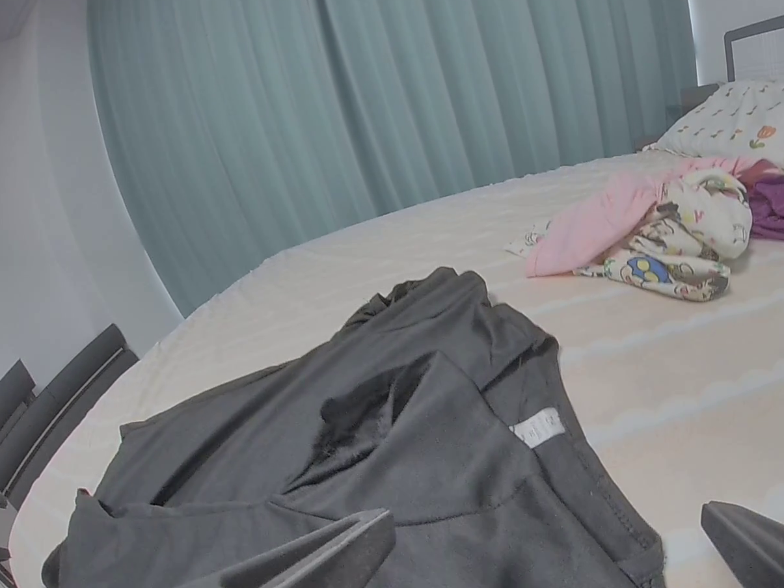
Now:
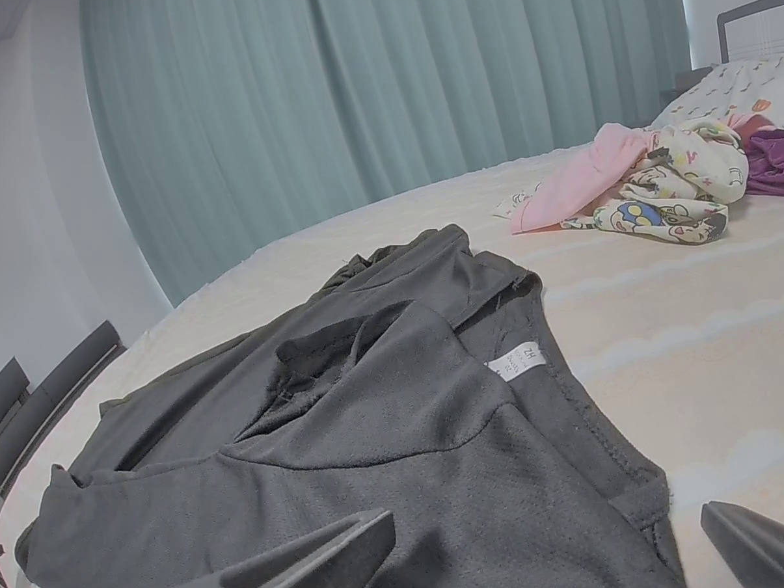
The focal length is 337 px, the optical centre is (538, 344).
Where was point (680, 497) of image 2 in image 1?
[673, 556]
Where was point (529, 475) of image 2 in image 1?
[555, 538]
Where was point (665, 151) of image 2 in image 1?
[673, 207]
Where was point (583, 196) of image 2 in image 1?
[595, 246]
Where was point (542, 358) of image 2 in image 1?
[561, 426]
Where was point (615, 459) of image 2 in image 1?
[623, 525]
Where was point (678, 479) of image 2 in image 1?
[672, 540]
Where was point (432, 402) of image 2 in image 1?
[469, 466]
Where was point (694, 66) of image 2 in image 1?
[700, 81]
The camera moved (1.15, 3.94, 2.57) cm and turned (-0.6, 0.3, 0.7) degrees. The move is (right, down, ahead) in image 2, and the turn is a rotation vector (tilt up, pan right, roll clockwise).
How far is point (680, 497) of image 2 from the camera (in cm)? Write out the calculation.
In image 1: (673, 556)
Lens distortion: too large to triangulate
Depth by eye ≈ 10.0 cm
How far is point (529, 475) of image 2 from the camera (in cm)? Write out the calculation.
In image 1: (555, 538)
Lens distortion: too large to triangulate
Depth by eye ≈ 11.5 cm
